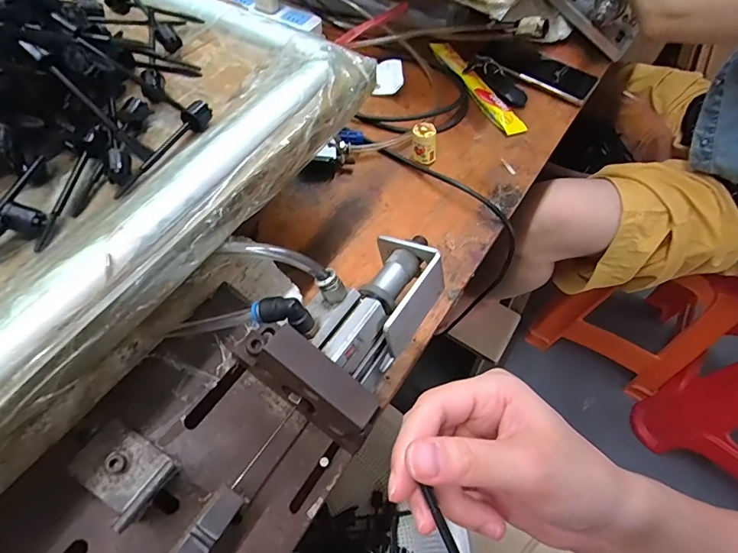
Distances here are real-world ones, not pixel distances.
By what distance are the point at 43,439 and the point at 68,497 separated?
0.043 metres

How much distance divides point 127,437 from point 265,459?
0.081 metres

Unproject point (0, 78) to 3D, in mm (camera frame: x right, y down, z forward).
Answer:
(-195, -105, 230)

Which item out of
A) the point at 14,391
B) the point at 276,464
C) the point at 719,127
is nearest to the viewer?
the point at 14,391

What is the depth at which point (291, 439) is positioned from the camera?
11.30 inches

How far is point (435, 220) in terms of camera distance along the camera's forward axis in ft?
1.458

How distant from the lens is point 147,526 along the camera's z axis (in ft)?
0.804

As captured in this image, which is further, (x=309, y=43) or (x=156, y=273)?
(x=309, y=43)

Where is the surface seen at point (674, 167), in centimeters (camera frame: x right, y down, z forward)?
(47.5, -16.9, 67.5)

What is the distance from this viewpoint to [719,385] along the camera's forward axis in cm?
88.0

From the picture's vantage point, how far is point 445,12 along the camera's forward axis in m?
0.580

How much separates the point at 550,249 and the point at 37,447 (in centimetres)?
62.6

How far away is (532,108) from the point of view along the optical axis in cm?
57.6

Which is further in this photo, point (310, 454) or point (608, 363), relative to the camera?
point (608, 363)

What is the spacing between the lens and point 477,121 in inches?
21.68

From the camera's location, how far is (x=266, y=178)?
277 mm

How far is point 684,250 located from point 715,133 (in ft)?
0.557

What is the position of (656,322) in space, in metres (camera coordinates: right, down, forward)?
(0.852, 0.137, 1.288)

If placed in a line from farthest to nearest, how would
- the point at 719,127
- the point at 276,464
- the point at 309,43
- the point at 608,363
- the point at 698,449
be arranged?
the point at 608,363 → the point at 698,449 → the point at 719,127 → the point at 309,43 → the point at 276,464

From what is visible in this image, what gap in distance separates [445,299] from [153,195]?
25.4 centimetres

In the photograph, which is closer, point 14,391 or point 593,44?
point 14,391

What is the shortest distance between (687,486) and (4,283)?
1363mm

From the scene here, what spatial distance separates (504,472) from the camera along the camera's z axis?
0.595ft
